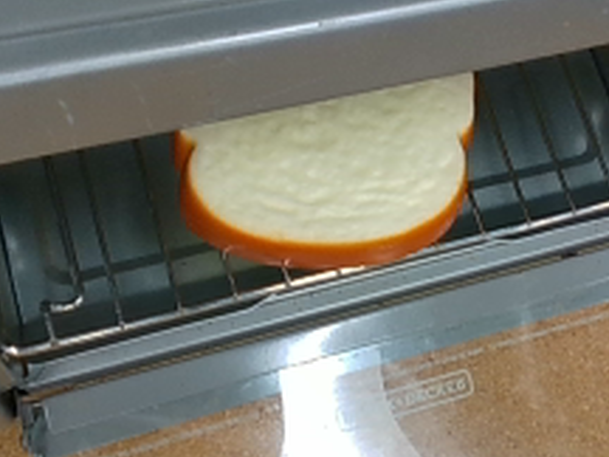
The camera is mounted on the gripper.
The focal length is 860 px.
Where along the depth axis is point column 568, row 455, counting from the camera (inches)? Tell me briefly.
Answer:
The distance between the lens and point column 568, row 455 is 16.2 in.
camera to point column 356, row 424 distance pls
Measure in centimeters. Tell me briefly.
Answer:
From the viewpoint of this photo, point column 356, row 424 is 38.6 cm away.
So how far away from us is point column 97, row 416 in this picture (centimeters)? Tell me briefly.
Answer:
The distance from the camera to point column 97, row 416 is 32.6 cm.
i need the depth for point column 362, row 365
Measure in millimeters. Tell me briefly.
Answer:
Point column 362, row 365 sits 349 mm from the camera.
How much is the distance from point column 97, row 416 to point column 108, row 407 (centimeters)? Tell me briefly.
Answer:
The estimated distance from point column 108, row 407 to point column 97, row 416 is 0.5 cm.
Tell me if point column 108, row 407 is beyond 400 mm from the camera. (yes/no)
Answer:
no
